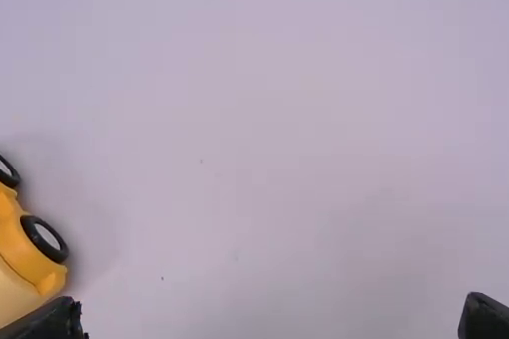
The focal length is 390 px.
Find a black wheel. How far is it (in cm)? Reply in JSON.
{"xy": [42, 234], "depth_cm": 17.9}
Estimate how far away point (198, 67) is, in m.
0.23
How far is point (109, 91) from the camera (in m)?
0.22
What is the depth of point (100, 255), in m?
0.19
